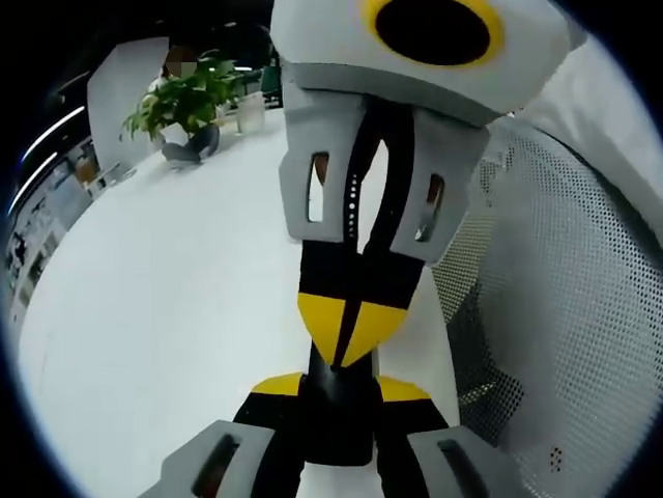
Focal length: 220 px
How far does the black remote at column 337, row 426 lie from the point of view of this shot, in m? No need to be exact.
Looking through the camera, the black remote at column 337, row 426 is about 0.09 meters away.
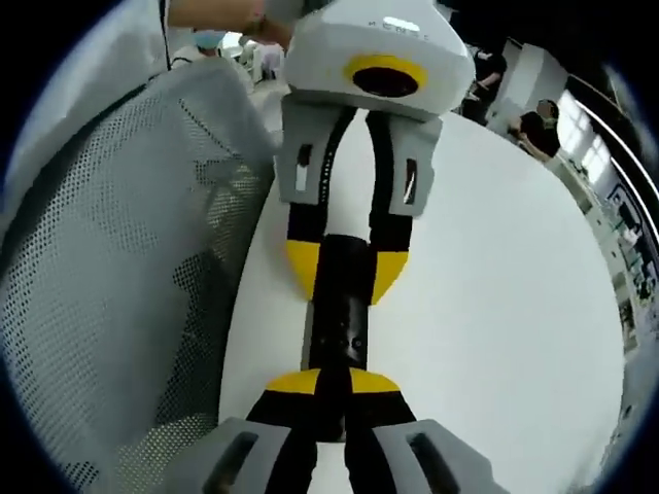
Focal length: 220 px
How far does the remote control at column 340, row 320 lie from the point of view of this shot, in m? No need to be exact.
Looking through the camera, the remote control at column 340, row 320 is about 0.15 meters away.
